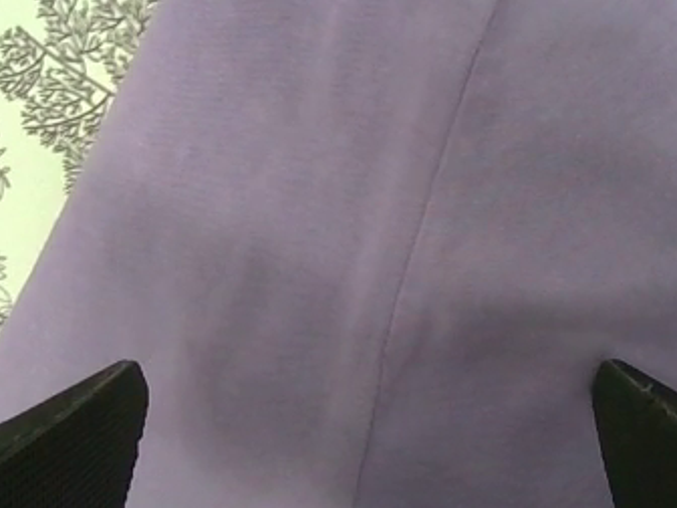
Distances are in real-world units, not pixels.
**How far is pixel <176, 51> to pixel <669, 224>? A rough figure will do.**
about 4 inches

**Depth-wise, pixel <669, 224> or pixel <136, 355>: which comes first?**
pixel <669, 224>

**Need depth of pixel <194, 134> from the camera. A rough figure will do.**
about 7 inches

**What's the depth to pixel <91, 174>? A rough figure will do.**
about 7 inches

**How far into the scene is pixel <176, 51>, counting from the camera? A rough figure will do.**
about 7 inches

